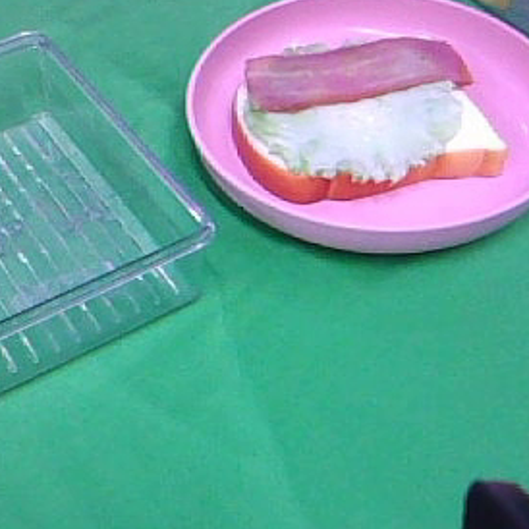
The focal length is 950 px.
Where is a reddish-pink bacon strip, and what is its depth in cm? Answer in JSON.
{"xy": [367, 70], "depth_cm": 53.6}
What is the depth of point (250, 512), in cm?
39.7
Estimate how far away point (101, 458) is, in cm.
41.5
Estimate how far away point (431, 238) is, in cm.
46.8
